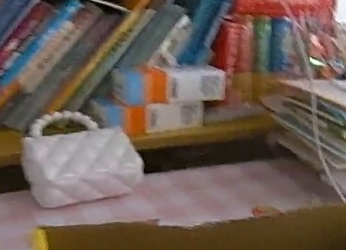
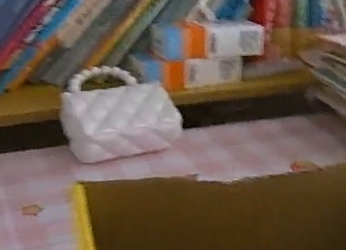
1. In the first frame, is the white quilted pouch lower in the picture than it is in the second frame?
Yes
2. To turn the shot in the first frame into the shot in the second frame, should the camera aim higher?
No
